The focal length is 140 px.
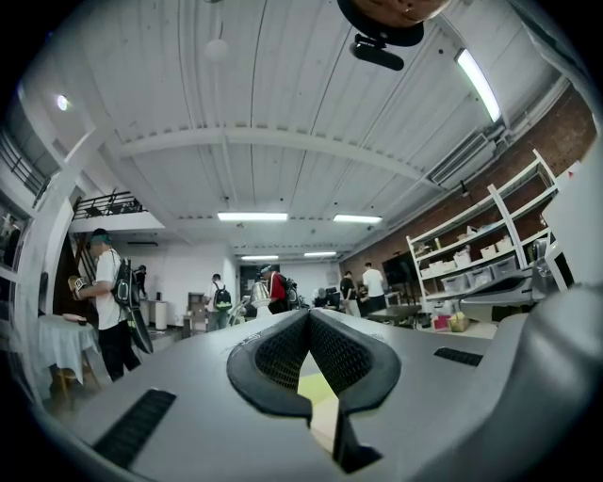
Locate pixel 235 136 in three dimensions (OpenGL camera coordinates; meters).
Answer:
(-0.794, 1.178, -1.283)

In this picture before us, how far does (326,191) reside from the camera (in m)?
2.658

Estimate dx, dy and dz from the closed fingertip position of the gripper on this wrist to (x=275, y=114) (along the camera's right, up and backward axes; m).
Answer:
(-0.352, 1.485, -1.163)

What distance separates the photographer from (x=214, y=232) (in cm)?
359.6

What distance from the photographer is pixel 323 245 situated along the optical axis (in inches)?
214.58

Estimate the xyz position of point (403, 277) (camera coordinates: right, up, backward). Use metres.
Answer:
(2.596, -0.966, -3.306)

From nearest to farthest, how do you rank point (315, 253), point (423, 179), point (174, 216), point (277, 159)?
point (277, 159), point (423, 179), point (174, 216), point (315, 253)

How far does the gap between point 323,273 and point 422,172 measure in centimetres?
496.2

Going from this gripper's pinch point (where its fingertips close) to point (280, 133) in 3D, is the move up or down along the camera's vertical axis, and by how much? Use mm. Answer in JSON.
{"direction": "up", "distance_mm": 1338}

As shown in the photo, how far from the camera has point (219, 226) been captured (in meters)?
3.243

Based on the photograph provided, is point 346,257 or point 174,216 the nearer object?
point 174,216

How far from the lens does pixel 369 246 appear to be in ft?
16.736

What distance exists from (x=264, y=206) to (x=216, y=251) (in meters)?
2.398

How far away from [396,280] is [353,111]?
3969 mm

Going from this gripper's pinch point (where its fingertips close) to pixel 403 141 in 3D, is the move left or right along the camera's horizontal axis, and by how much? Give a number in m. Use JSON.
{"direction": "right", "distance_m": 1.463}

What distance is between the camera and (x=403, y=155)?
187.8cm

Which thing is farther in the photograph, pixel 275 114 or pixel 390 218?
pixel 390 218

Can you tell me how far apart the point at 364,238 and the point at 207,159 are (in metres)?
5.276

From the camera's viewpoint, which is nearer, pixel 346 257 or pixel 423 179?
pixel 423 179

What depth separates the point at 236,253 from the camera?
16.154 feet

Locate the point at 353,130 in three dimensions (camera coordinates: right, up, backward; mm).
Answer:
(618, 1443, -1526)

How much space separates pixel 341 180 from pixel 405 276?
2963mm

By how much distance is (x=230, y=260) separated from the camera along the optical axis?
4528 mm

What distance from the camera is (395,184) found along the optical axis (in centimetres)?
256.6

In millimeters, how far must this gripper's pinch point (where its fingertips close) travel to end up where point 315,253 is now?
5243

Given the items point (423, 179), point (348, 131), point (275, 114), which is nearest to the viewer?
point (275, 114)

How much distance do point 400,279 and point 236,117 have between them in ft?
15.362
